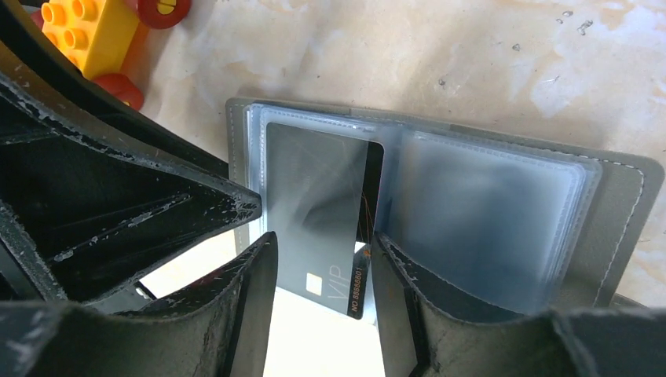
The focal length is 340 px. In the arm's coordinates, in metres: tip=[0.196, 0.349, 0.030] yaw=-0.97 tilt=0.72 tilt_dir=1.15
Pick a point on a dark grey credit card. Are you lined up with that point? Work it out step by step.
Dark grey credit card: pixel (313, 188)
Spot straight below the gripper: (325, 236)
Gap right in the picture ≈ -0.006 m
Gap up in the picture ≈ 0.022 m
Picture right, in the arm's axes = (cos(yaw), sin(yaw)) = (cos(-0.97), sin(-0.97)) = (0.565, -0.825)
Picture up, in the arm's axes = (-sin(yaw), cos(yaw)) = (0.825, 0.565)
Move = gap right × picture right + gap up × picture up = -0.006 × (0.565, -0.825) + 0.022 × (0.825, 0.565) = (0.015, 0.017) m
Target = tip + move = (0.196, 0.349) + (0.015, 0.017) = (0.211, 0.366) m
Distance to move = √(0.015² + 0.017²) = 0.023 m
Lined up (within 0.02 m)? 0.023 ≥ 0.02, so no
